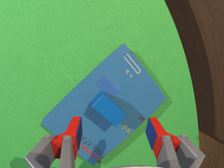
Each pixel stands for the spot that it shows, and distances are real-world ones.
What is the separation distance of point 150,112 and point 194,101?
0.396 feet

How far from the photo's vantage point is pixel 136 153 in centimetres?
25.2

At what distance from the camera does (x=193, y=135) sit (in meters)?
0.286

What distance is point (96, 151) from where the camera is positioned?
0.215m

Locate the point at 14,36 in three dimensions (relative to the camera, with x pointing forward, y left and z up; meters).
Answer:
(0.176, 0.146, 0.076)

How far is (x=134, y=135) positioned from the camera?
0.244 metres

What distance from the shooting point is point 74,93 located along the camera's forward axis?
0.641 ft

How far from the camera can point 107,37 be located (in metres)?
0.211

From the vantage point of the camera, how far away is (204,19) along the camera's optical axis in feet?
1.506

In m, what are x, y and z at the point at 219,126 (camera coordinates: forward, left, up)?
(0.583, -0.573, -0.212)

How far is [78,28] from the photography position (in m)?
0.199

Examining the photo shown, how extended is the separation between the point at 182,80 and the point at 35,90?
10.25 inches
